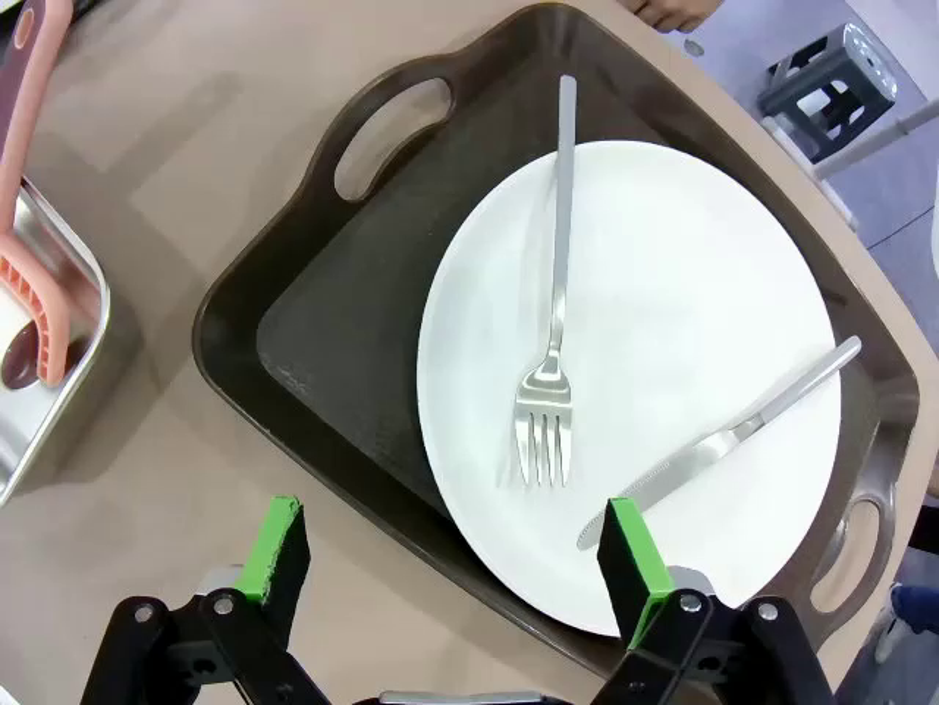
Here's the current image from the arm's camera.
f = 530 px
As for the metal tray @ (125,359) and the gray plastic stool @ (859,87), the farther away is the gray plastic stool.
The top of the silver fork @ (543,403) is 2 centimetres above the tabletop.
